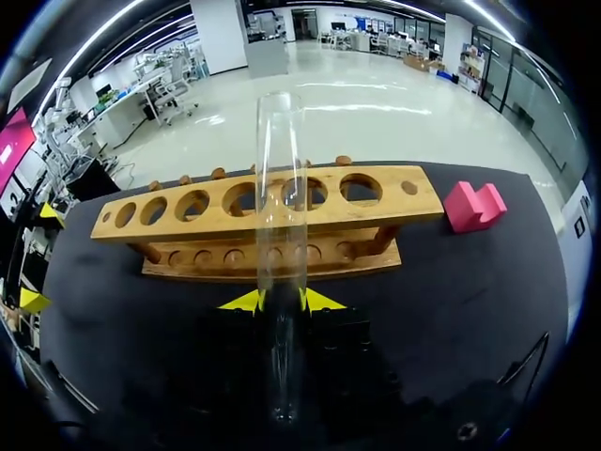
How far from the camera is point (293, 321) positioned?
0.266 feet

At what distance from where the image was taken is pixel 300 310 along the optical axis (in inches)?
3.29

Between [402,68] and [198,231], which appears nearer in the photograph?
[198,231]

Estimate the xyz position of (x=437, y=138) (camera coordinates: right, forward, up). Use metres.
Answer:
(1.601, 1.566, 0.866)

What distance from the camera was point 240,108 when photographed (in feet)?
6.945

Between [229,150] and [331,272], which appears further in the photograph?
[229,150]

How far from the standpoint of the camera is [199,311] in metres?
0.142

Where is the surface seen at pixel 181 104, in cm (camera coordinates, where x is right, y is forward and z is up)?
(-165.7, 238.0, 177.0)

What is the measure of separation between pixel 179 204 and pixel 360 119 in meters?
2.112

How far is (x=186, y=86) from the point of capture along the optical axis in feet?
6.664

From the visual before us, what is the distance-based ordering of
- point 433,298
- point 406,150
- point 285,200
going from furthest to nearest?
point 406,150 > point 433,298 > point 285,200

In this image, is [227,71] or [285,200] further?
[227,71]

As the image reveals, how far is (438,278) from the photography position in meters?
0.135

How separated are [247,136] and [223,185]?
1.812 m

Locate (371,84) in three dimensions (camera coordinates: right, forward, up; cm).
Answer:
(129.6, 238.5, 211.2)

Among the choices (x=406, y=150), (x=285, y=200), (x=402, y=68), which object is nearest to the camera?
(x=285, y=200)

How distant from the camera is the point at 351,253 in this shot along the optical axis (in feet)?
0.487

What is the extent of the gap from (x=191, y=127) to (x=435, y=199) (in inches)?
101.04

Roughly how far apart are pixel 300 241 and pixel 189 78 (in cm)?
526.3

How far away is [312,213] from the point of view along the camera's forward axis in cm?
8.5

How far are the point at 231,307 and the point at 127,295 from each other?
0.166m

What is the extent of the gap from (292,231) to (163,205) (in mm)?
87

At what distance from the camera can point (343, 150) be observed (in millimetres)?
1507
